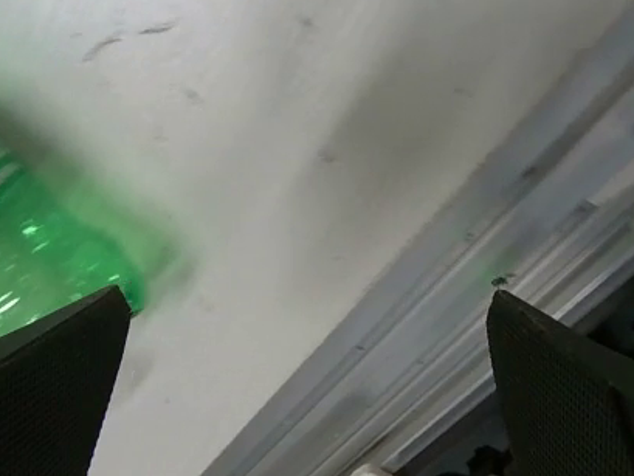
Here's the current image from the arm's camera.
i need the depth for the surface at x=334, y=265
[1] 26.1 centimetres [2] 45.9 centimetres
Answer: 1
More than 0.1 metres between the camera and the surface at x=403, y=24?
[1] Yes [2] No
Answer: 1
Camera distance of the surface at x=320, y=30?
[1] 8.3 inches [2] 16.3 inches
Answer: 1
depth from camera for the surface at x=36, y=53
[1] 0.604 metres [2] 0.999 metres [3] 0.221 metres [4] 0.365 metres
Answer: 3
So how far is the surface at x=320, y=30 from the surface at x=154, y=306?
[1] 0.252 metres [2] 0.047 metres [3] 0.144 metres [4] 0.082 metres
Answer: 3
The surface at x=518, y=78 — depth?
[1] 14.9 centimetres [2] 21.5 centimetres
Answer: 2
